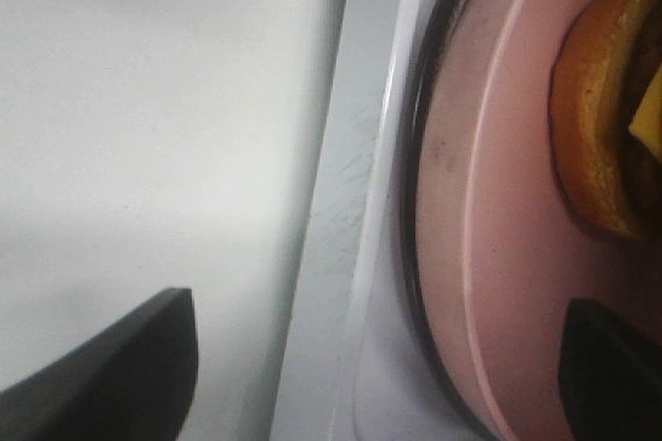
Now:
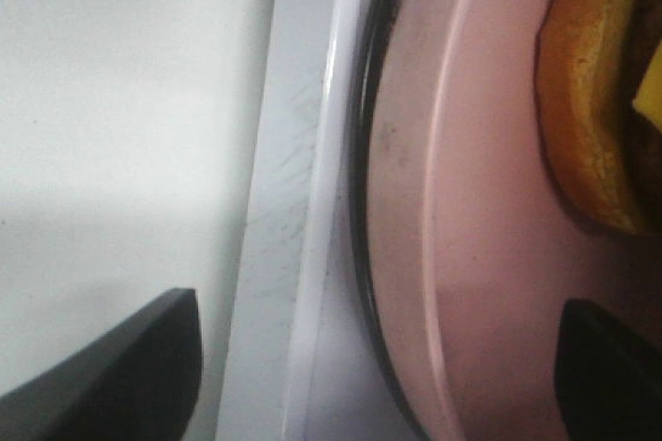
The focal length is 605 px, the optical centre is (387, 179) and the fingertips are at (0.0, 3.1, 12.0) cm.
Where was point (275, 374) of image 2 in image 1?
[332, 335]
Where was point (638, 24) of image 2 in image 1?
[635, 63]
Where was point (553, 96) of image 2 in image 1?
[564, 120]
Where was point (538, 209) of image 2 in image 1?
[547, 216]
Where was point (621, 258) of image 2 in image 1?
[618, 259]
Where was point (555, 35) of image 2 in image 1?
[567, 70]
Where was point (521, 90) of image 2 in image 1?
[539, 116]
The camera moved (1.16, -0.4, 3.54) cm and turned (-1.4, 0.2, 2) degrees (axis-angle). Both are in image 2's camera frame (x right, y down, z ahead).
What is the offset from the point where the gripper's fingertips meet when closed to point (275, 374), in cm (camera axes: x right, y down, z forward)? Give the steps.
In image 1: (332, 335)
Lens distortion: small
With the camera's turn undone = (332, 335) rotated by (1.4, -0.2, -2) degrees = (335, 321)
Disparity in x = 335 − 275 = 60 px
Pixels from centre = 335 − 387 = -52 px
Depth = (focal length × move right − pixels from centre × move ahead) / disparity = (605 × 1.16 − (-52) × 3.54) / 60 = (701.8 − (-184.08)) / 60 = 885.88 / 60 = 14.8 cm
Right of the camera = (x − centre x) × depth / focal length = (275 − 387) × 14.8 / 605 = -2.7 cm
Down from the camera = (y − centre y) × depth / focal length = (374 − 179) × 14.8 / 605 = 4.8 cm
Offset = (right, down, depth) − fingertips = (-2.7, 4.8, 14.8) − (0.0, 3.1, 12.0) = (-2.7, 1.7, 2.8) cm
Would the fingertips close on that exact spot? no
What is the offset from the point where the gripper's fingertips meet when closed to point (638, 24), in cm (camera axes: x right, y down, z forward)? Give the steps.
In image 1: (635, 63)
Lens distortion: small
With the camera's turn undone = (635, 63) rotated by (1.4, -0.2, -2) degrees = (629, 39)
Disparity in y = 39 − 24 = 15 px
Pixels from centre = 39 − 179 = -140 px
Depth = (focal length × move down − pixels from centre × move ahead) / disparity = (605 × (-0.4) − (-140) × 3.54) / 15 = (-242 − (-495.6)) / 15 = 253.6 / 15 = 16.9 cm
Right of the camera = (x − centre x) × depth / focal length = (638 − 387) × 16.9 / 605 = 7.0 cm
Down from the camera = (y − centre y) × depth / focal length = (24 − 179) × 16.9 / 605 = -4.3 cm
Offset = (right, down, depth) − fingertips = (7.0, -4.3, 16.9) − (0.0, 3.1, 12.0) = (7.0, -7.4, 4.9) cm
Would the fingertips close on that exact spot? no
